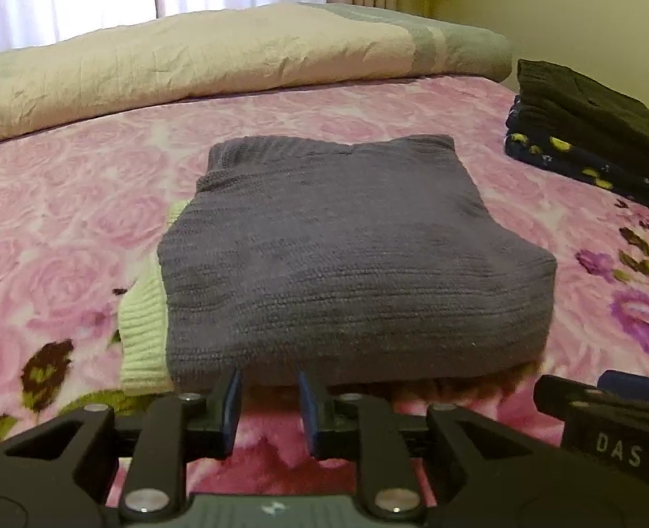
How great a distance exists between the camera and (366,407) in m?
0.10

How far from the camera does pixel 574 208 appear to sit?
476 mm

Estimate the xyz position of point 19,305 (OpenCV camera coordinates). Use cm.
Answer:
(-25.1, 3.4, 29.1)

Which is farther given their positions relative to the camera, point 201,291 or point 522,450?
point 201,291

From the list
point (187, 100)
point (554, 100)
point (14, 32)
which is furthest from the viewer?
point (14, 32)

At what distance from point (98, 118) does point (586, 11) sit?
1727 mm

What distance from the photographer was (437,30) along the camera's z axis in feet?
2.90

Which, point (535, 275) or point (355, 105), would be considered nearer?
point (535, 275)

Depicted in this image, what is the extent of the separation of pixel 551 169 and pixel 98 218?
59.5cm

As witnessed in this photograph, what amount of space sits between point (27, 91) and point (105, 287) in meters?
0.54

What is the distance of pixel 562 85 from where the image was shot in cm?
53.4

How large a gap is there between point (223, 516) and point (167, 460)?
19 mm

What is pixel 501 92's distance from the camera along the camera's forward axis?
866 millimetres

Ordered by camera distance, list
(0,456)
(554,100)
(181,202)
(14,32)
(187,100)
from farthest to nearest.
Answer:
(14,32) > (187,100) > (554,100) > (181,202) > (0,456)

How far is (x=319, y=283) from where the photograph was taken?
226 mm

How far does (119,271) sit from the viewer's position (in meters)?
0.34

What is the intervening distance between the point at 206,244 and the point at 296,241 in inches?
2.37

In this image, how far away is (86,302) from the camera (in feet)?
0.99

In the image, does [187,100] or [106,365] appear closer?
[106,365]

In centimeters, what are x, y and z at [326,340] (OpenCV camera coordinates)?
(0.1, 3.9, 22.2)

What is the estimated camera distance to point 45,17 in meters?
1.30

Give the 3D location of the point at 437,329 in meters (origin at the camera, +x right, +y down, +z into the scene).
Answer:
(0.063, 0.036, 0.231)

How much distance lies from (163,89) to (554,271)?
2.182ft
